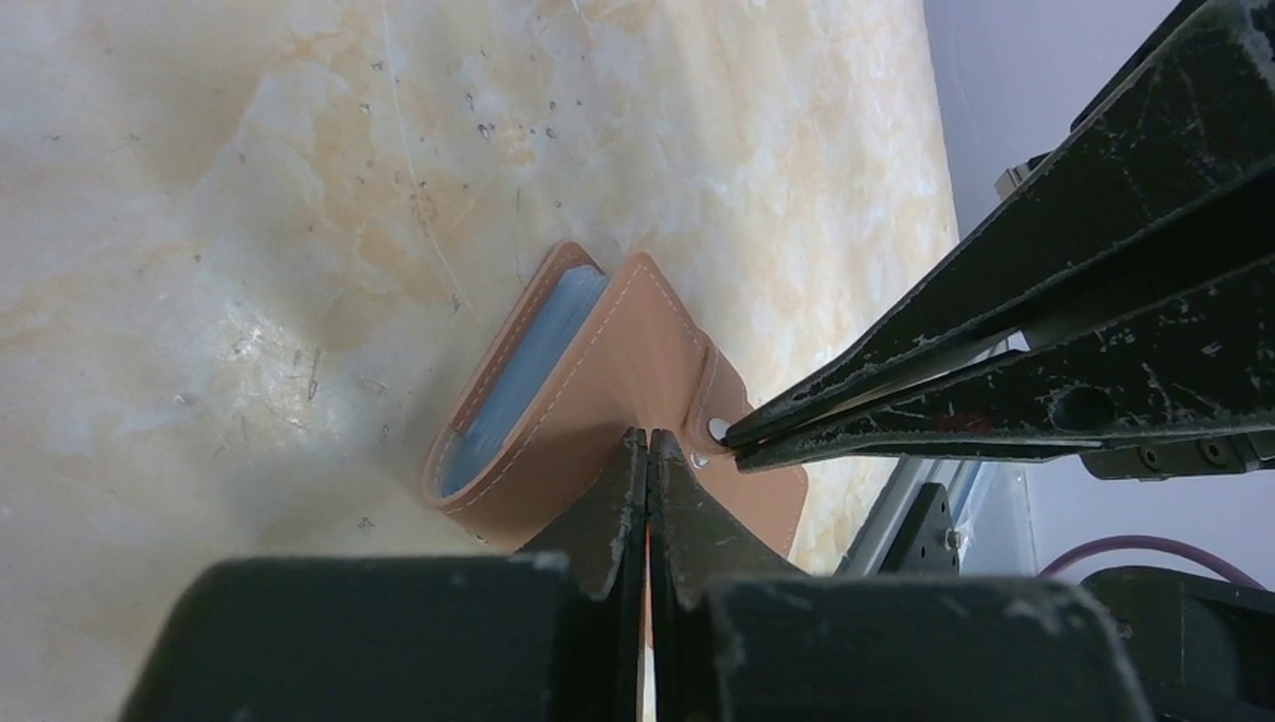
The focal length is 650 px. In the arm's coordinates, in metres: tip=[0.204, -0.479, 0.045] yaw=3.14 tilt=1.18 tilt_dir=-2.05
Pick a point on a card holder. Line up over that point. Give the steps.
Card holder: at (644, 375)
Going straight down, the gripper lands at: (558, 443)
Error right in the picture ~ 0.000 m
Error up in the picture ~ 0.016 m
Picture right, in the arm's axes = (cos(yaw), sin(yaw)) = (cos(3.14), sin(3.14)) = (-1.000, 0.002)
Picture up, in the arm's axes = (-sin(yaw), cos(yaw)) = (-0.002, -1.000)
Move = error right * picture right + error up * picture up = 0.000 * (-1.000, 0.002) + 0.016 * (-0.002, -1.000) = (0.000, -0.016) m
Target = tip + move = (0.204, -0.479) + (0.000, -0.016) = (0.204, -0.495) m
Distance to move = sqrt(0.000**2 + (-0.016)**2) = 0.016 m
Lined up before moving (within 0.02 m)? 0.016 < 0.02, so yes
